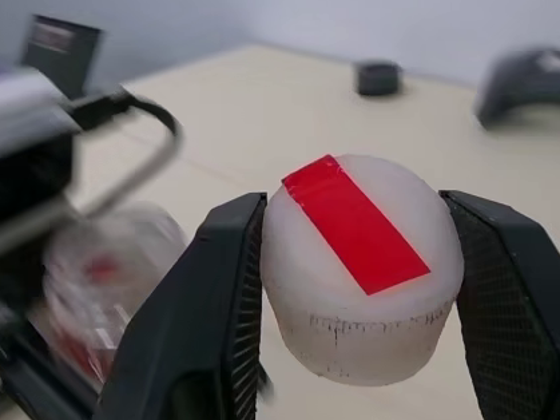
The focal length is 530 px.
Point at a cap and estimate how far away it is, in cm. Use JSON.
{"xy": [360, 261], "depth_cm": 8.1}
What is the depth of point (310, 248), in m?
0.084
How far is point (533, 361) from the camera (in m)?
0.063
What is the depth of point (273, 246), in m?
0.088
